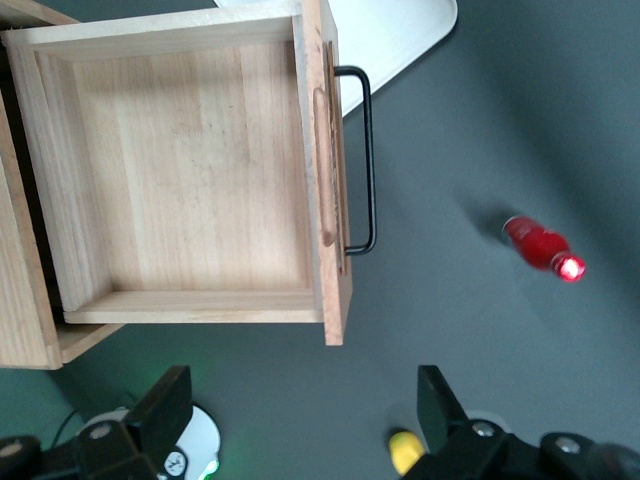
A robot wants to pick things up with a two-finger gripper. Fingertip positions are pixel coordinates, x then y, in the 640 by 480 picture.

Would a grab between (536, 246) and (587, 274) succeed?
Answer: Yes

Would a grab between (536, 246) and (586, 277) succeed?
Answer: Yes

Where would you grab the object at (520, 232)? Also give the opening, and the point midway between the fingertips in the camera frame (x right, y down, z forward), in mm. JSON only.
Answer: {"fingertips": [[535, 286], [579, 232]], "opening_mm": 75, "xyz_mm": [263, 22, 433]}

